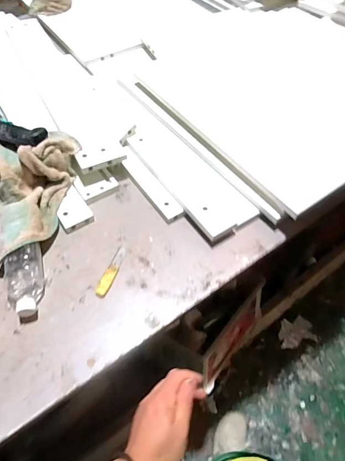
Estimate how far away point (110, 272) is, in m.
0.642
